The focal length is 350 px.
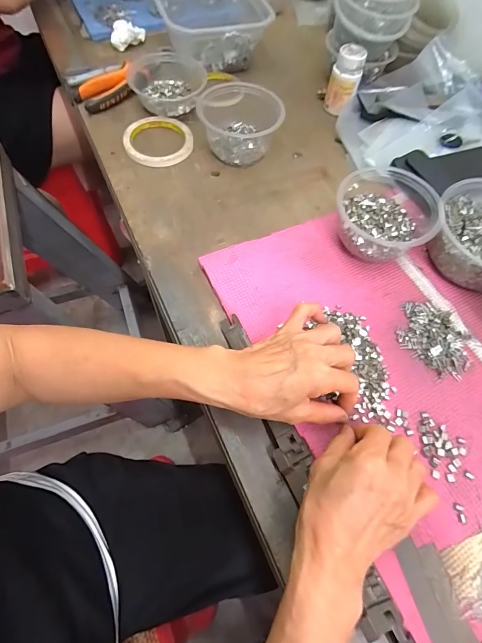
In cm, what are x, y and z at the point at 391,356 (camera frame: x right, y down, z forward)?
(16.0, 3.8, 37.4)

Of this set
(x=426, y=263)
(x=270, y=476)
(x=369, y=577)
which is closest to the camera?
(x=369, y=577)

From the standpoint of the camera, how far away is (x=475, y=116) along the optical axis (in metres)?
0.56

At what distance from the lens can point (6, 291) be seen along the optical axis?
0.46m

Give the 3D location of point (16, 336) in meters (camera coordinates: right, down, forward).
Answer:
(-0.199, 0.013, 0.313)

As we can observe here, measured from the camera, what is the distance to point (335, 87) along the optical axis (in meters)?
0.53

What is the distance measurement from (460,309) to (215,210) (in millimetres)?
325

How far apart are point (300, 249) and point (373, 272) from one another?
0.09 m

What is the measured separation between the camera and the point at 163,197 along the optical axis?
47.4 centimetres

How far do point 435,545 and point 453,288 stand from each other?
273 mm

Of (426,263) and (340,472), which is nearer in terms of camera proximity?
(340,472)

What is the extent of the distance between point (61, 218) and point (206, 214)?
43.6cm

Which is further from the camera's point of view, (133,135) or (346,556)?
(133,135)

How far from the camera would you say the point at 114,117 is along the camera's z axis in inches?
21.03

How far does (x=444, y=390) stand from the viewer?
361 millimetres

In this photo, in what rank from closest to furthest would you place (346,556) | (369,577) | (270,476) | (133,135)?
(346,556)
(369,577)
(270,476)
(133,135)

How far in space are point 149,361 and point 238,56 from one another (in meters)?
0.54

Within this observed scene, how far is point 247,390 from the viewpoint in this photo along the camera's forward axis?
28.6cm

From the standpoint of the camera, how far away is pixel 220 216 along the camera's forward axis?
464 millimetres

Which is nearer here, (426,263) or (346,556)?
(346,556)

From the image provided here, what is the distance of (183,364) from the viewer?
30.3cm

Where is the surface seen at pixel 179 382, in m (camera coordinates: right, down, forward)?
(-0.052, 0.051, 0.294)

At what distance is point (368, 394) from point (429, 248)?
0.673ft
